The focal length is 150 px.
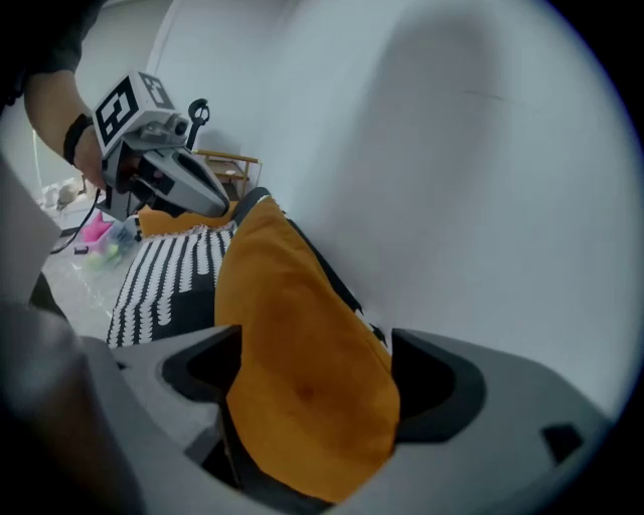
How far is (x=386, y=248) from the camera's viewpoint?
222 millimetres

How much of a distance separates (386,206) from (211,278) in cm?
65.0

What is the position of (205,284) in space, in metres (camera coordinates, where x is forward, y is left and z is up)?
(0.518, 0.426, -0.106)

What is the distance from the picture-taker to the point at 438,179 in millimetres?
148

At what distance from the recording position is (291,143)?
0.469 meters

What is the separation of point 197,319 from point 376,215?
578 mm

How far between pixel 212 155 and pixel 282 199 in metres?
0.545

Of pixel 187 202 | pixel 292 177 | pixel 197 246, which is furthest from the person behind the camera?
pixel 197 246

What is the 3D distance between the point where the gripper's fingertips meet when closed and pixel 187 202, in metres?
0.165

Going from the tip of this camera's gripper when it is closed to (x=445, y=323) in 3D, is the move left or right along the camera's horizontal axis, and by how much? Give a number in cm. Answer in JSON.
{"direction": "right", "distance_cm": 17.4}

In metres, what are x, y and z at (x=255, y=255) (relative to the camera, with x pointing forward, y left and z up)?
(0.206, 0.084, 0.001)

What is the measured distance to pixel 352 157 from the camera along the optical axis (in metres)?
0.257

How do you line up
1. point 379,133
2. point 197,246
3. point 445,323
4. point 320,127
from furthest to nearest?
point 197,246
point 320,127
point 379,133
point 445,323

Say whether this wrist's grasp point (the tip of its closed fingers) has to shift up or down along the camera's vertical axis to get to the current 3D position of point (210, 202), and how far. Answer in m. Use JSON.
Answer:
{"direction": "up", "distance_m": 0.111}

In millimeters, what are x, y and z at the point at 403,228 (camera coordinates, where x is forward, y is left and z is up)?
(198, -124, 40)

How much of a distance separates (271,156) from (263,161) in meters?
0.128

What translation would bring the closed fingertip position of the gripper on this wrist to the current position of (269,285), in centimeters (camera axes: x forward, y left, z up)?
(6.2, 4.5, 2.1)

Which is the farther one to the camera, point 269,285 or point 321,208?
point 321,208

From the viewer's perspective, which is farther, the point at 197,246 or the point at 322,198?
the point at 197,246

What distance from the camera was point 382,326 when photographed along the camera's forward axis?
23.5cm

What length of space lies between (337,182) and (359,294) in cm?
23.0

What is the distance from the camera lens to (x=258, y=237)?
23.2cm

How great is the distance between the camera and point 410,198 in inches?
7.20

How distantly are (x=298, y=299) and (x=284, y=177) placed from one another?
51.2cm

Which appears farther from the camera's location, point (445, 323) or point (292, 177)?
point (292, 177)

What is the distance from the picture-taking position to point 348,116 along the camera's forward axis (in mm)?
247

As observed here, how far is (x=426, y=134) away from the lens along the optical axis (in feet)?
0.474
